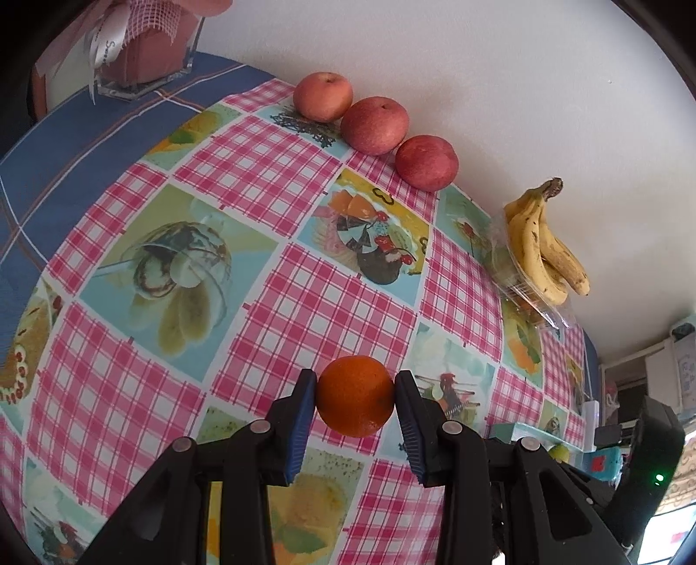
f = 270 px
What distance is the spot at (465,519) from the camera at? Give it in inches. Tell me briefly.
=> Relative to the camera, the spot at (465,519) sits at a depth of 1.6in.
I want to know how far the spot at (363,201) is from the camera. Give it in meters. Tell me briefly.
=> The spot at (363,201) lies at roughly 0.246m from the camera.
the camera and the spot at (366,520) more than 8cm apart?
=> Yep
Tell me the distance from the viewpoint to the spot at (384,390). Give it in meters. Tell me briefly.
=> The spot at (384,390) appears at a camera distance of 0.109m.
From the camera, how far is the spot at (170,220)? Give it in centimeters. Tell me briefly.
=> The depth of the spot at (170,220) is 15.9cm.
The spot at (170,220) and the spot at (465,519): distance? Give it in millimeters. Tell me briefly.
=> The spot at (170,220) and the spot at (465,519) sit about 228mm from each other.
